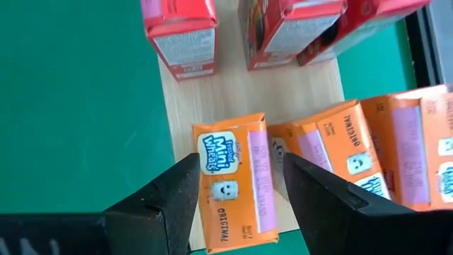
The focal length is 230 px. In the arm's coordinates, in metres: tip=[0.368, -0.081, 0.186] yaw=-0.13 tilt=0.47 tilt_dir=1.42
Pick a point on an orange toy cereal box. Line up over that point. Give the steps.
Orange toy cereal box: pixel (406, 115)
Going straight down, the gripper lands at: (245, 166)
Offset right in the image ≈ 0.091 m
Offset up in the image ≈ 0.027 m
Image right, in the arm's axes = (cos(yaw), sin(yaw)) = (cos(-0.13), sin(-0.13)) = (0.992, -0.130)
Image up, in the arm's axes = (-sin(yaw), cos(yaw)) = (0.130, 0.992)
Move = offset right × image right + offset up × image up = 0.091 × (0.992, -0.130) + 0.027 × (0.130, 0.992) = (0.094, 0.015) m
New position = tip + move = (0.368, -0.081) + (0.094, 0.015) = (0.462, -0.066) m
Distance to move = √(0.094² + 0.015²) = 0.095 m
Lined up before moving (within 0.02 m)? 0.095 ≥ 0.02, so no
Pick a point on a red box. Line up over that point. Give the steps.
Red box: pixel (180, 20)
Going straight down, the gripper lands at: (245, 166)
Offset right in the image ≈ -0.036 m
Offset up in the image ≈ 0.079 m
Image right, in the arm's axes = (cos(yaw), sin(yaw)) = (cos(-0.13), sin(-0.13)) = (0.992, -0.130)
Image up, in the arm's axes = (-sin(yaw), cos(yaw)) = (0.130, 0.992)
Move = offset right × image right + offset up × image up = -0.036 × (0.992, -0.130) + 0.079 × (0.130, 0.992) = (-0.025, 0.083) m
New position = tip + move = (0.368, -0.081) + (-0.025, 0.083) = (0.343, 0.002) m
Distance to move = √((-0.025)² + 0.083²) = 0.087 m
Lined up before moving (within 0.02 m)? 0.087 ≥ 0.02, so no
